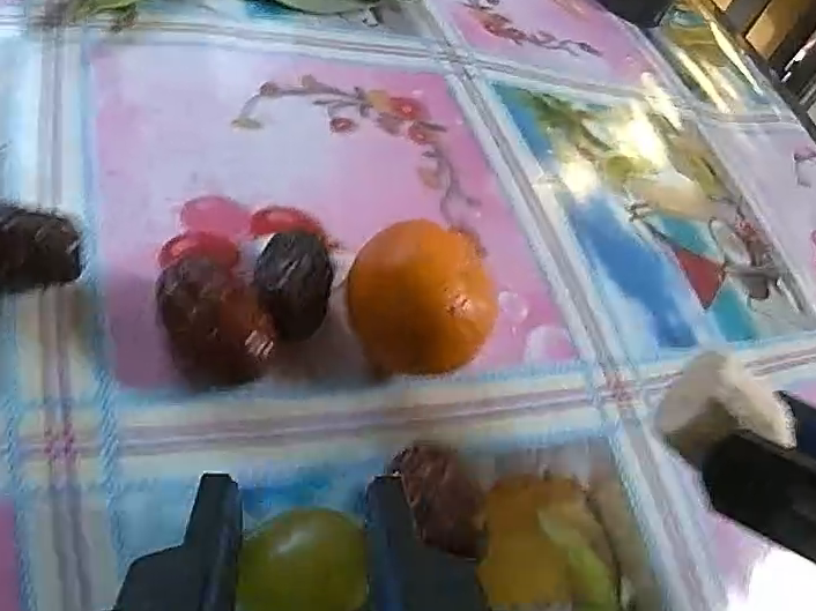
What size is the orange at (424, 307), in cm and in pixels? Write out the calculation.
Actual size ≈ 3.5 cm
Endpoints: (386, 227), (453, 369)
Apparent size = √((453 - 386)² + (369 - 227)²) = 157 px
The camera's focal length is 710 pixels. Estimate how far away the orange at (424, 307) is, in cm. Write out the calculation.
Distance = focal length × actual size / apparent size = 710 × 3.5 / 157 = 15.8 cm
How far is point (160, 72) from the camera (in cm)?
20.8
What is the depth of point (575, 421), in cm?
17.9
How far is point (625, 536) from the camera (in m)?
0.16
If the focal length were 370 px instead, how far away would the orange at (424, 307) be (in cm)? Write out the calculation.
Distance = focal length × actual size / apparent size = 370 × 3.5 / 157 = 8.2 cm
